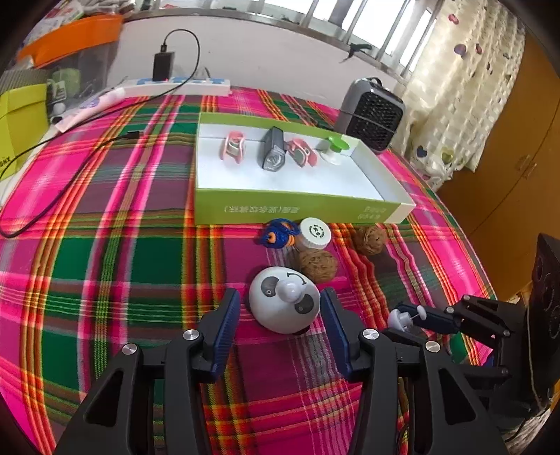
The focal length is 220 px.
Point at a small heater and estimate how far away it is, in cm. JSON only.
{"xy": [375, 116], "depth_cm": 29.9}
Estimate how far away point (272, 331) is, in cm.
12.5
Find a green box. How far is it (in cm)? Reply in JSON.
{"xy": [298, 210], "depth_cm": 17.1}
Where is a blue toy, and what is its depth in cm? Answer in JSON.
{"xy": [278, 238], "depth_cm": 15.3}
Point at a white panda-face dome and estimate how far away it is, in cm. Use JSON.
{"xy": [284, 303], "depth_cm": 12.0}
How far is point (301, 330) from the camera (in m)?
0.13
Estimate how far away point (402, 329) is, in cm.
12.7
